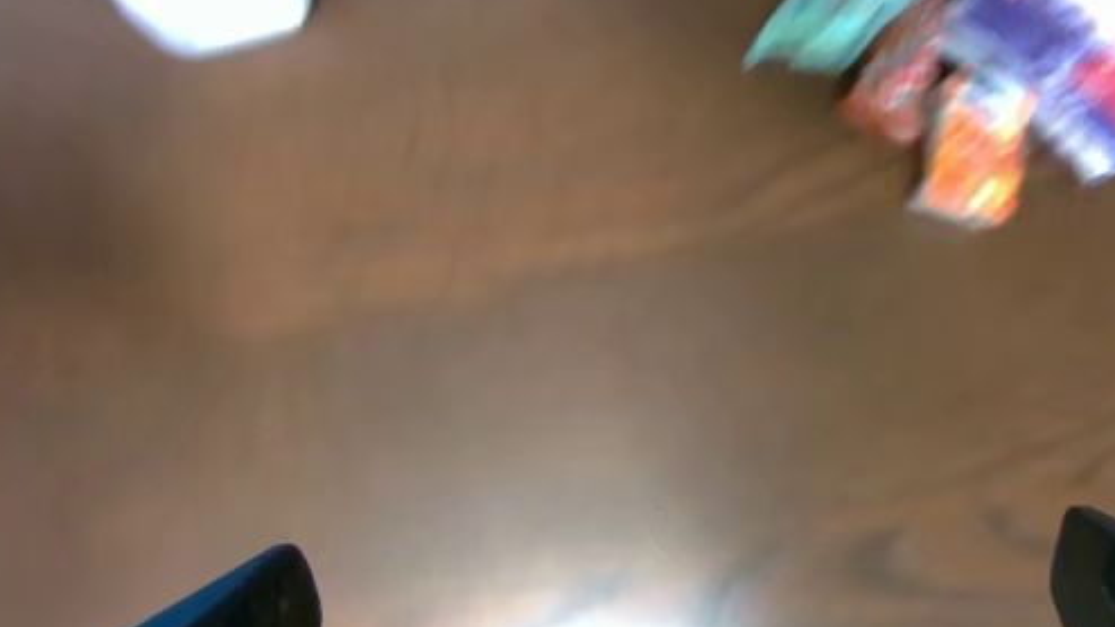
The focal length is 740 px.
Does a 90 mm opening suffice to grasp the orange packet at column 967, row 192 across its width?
Yes
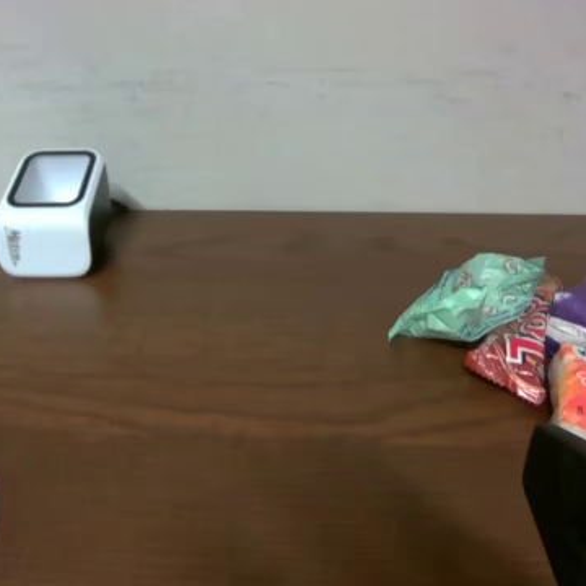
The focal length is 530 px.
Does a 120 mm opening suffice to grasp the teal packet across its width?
Yes
